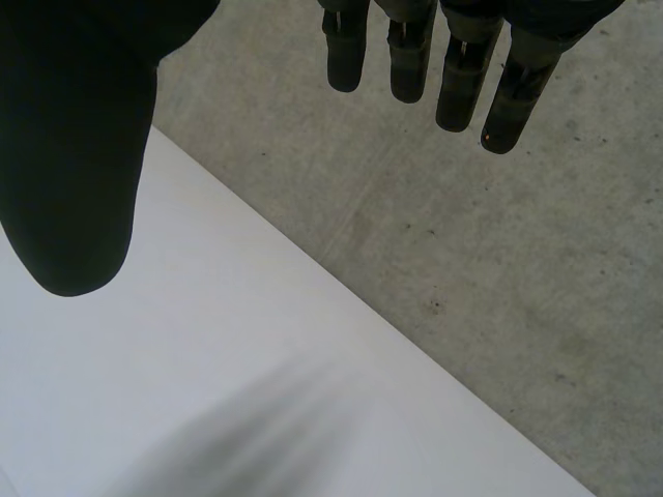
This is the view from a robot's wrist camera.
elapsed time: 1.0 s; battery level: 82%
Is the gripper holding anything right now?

No, the dark fingers don't appear to be holding or touching anything.

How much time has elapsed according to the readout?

The elapsed time is 1.0 s.

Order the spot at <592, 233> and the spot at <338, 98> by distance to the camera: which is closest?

The nearer one is the spot at <592, 233>.

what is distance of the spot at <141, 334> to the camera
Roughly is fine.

Looks like 37 cm.

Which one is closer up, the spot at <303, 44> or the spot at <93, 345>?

the spot at <93, 345>

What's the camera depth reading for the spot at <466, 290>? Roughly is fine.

64 cm.

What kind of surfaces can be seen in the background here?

Speckled grey concrete and a plain white surface

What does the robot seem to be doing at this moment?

No clear task is visible; the open hand just seems to be hovering with nothing in its grasp.

